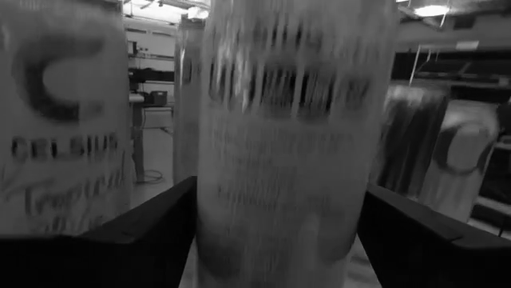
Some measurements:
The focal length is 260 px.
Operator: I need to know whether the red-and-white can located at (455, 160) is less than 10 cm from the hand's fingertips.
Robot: no
